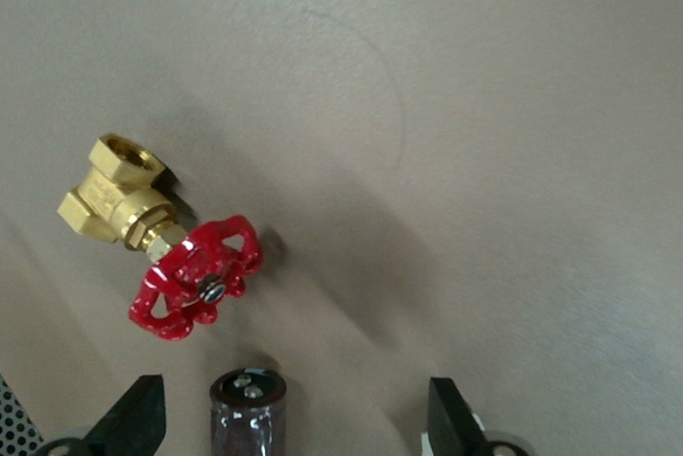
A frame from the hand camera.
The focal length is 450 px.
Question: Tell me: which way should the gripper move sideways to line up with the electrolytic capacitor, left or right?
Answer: left

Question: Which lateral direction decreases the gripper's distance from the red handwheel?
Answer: left

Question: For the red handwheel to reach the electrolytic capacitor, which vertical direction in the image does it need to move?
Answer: down

